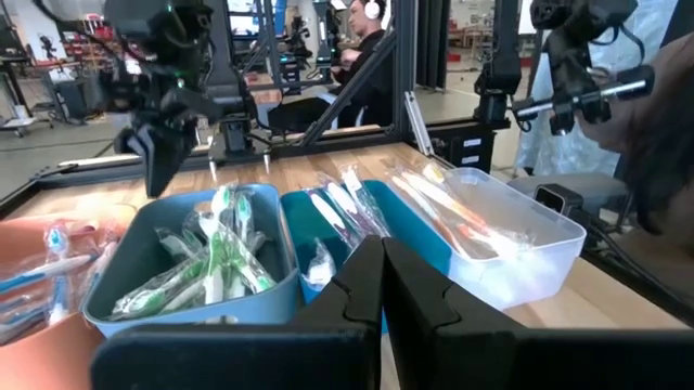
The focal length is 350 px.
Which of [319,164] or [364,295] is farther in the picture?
[319,164]

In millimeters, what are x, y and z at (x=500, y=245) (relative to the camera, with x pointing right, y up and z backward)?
(127, -39, -294)

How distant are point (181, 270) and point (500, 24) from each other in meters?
0.80

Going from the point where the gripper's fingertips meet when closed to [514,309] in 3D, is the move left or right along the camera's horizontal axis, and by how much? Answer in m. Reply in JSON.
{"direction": "right", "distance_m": 0.143}

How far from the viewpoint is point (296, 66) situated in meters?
2.81

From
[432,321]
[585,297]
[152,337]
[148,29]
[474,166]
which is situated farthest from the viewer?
[474,166]

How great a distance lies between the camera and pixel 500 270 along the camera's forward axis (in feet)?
0.97

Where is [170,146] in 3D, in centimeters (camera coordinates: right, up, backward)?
(-20.4, 5.9, -40.0)

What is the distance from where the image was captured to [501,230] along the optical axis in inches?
12.19

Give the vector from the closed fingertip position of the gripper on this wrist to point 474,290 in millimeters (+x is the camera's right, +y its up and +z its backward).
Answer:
(98, -60, -192)

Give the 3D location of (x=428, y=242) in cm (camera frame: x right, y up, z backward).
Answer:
(7.4, -4.0, -32.7)

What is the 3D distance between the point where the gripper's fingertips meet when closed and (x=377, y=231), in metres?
0.26

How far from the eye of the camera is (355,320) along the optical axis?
59 mm

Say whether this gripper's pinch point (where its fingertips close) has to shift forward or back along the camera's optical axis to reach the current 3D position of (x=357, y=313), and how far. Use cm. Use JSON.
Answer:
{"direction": "back", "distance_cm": 4.8}

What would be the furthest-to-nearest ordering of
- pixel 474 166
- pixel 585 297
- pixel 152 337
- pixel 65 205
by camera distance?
pixel 474 166, pixel 65 205, pixel 585 297, pixel 152 337

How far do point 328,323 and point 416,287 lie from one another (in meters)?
0.02

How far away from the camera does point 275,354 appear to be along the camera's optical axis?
35 mm

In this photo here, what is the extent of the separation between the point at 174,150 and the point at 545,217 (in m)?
0.41

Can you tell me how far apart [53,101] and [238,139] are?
18.130ft

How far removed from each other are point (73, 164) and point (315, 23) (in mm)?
2714

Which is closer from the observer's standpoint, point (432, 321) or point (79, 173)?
point (432, 321)

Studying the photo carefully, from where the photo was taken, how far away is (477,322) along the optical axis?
5.8 cm

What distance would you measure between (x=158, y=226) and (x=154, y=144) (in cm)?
9.1

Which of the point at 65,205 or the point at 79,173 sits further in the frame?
the point at 79,173

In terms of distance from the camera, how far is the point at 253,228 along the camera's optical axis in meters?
0.39

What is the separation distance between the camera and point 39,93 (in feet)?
15.04

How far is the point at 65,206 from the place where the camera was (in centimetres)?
59.0
